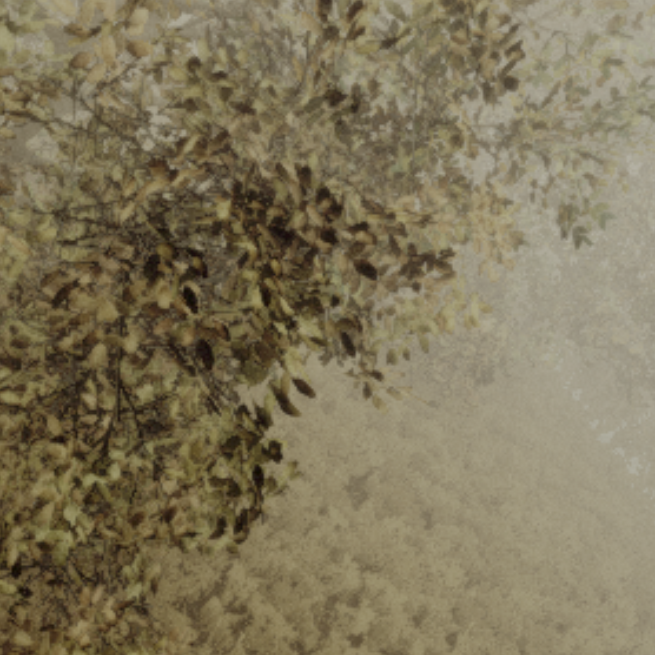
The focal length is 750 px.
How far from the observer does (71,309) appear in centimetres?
435

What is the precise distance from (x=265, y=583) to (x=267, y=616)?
373mm

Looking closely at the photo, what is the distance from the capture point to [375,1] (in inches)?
158

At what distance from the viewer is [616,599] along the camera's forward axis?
13.5 metres

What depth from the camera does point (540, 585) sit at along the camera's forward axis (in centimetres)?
1270

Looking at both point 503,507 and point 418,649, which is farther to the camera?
point 503,507

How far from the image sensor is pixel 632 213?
15.4 metres

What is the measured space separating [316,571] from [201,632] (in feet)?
6.56

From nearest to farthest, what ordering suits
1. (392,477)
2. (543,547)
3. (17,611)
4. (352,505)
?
(17,611) → (352,505) → (392,477) → (543,547)

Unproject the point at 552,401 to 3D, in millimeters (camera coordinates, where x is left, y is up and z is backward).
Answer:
(-6075, -1992, -19813)

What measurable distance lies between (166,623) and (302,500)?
9.33 ft

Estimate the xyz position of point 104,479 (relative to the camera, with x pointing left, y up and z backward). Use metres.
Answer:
(1.20, -0.83, -4.22)

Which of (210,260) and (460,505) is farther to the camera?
(460,505)

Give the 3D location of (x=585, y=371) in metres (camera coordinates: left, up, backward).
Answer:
(-8.01, -1.35, -22.73)

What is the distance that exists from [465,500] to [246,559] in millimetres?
5588

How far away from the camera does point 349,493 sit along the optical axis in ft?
39.6

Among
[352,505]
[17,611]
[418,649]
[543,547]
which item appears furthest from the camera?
[543,547]

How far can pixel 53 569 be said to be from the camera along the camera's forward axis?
218 inches

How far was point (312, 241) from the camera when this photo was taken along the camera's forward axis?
3577 mm

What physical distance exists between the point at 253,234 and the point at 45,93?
4.49ft

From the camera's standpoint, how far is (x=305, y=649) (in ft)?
29.6

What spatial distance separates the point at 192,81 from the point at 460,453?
1148cm

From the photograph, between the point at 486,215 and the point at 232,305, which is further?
the point at 486,215
